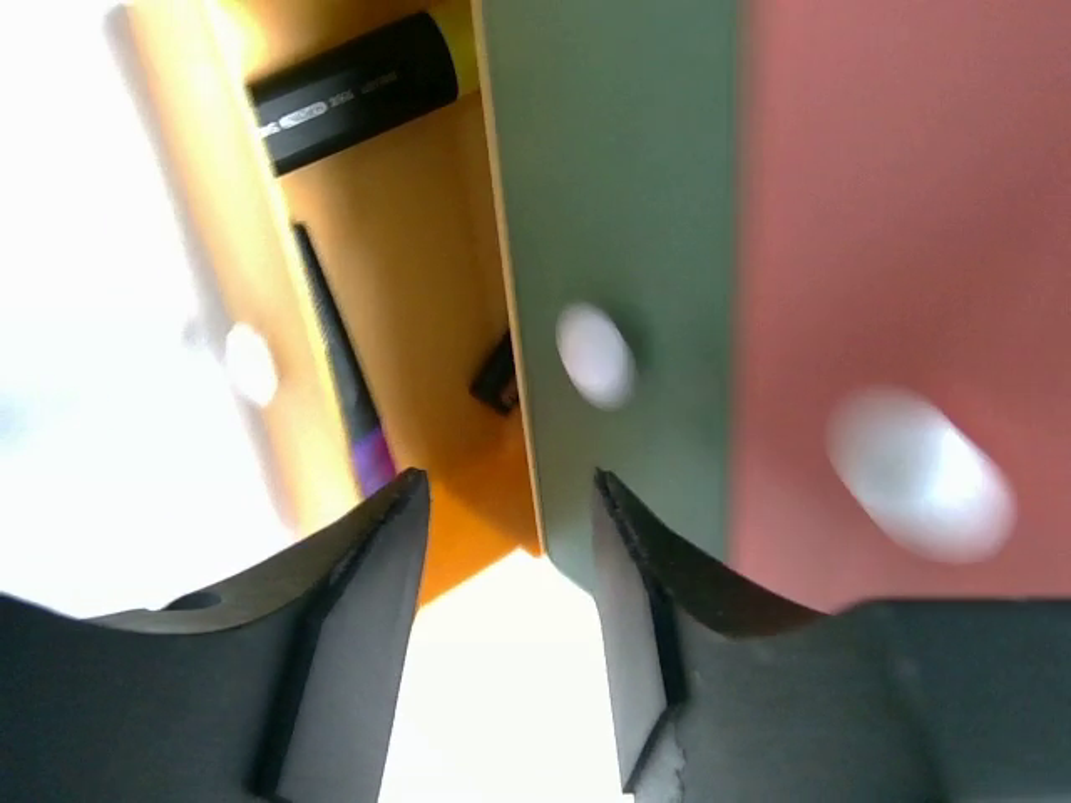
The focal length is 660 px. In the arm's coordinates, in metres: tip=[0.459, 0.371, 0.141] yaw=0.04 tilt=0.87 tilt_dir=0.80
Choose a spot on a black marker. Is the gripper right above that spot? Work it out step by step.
Black marker: at (355, 94)
Spot straight below the gripper: (331, 389)
Error right in the image ≈ 0.016 m
Error up in the image ≈ 0.090 m
Image right, in the arm's axes = (cos(yaw), sin(yaw)) = (cos(0.04), sin(0.04)) = (0.999, 0.040)
Image up, in the arm's axes = (-sin(yaw), cos(yaw)) = (-0.040, 0.999)
Move = error right × image right + error up × image up = 0.016 × (0.999, 0.040) + 0.090 × (-0.040, 0.999) = (0.012, 0.091) m
Goal = tip + move = (0.459, 0.371) + (0.012, 0.091) = (0.471, 0.462) m
Length of the move = √(0.012² + 0.091²) = 0.092 m
Lined up (within 0.02 m)? 0.092 ≥ 0.02, so no
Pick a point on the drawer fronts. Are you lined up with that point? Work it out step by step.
Drawer fronts: at (650, 251)
Spot straight below the gripper: (331, 389)
Error right in the image ≈ 0.024 m
Error up in the image ≈ 0.052 m
Image right, in the arm's axes = (cos(yaw), sin(yaw)) = (cos(0.04), sin(0.04)) = (0.999, 0.040)
Image up, in the arm's axes = (-sin(yaw), cos(yaw)) = (-0.040, 0.999)
Move = error right × image right + error up × image up = 0.024 × (0.999, 0.040) + 0.052 × (-0.040, 0.999) = (0.022, 0.053) m
Goal = tip + move = (0.459, 0.371) + (0.022, 0.053) = (0.481, 0.424) m
Length of the move = √(0.022² + 0.053²) = 0.057 m
Lined up (within 0.02 m)? 0.057 ≥ 0.02, so no
